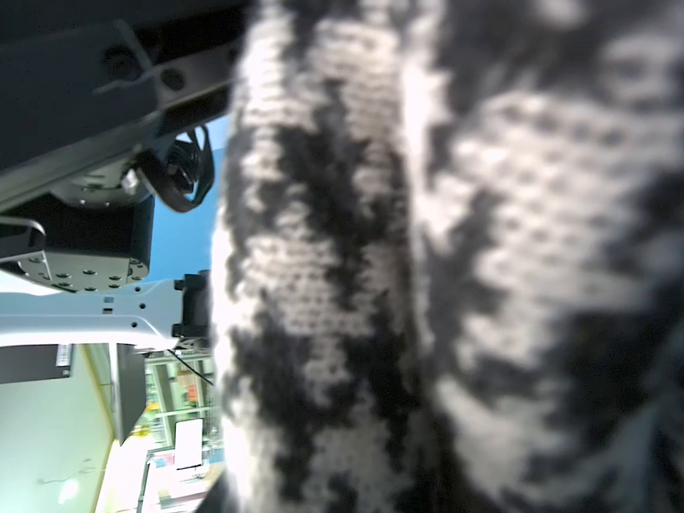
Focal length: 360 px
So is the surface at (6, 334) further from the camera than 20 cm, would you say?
Yes.
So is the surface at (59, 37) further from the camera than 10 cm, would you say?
No.
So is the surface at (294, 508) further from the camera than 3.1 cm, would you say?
Yes.
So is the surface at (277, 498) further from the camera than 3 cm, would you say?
Yes.
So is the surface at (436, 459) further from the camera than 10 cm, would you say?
No.
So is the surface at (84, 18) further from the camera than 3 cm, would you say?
Yes.
